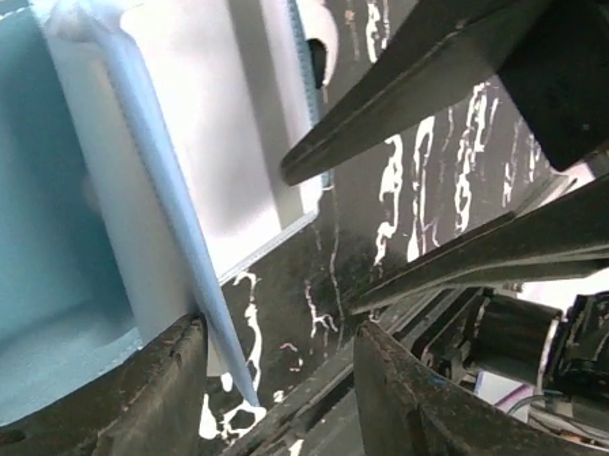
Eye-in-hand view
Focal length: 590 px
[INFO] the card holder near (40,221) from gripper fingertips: 66 millimetres
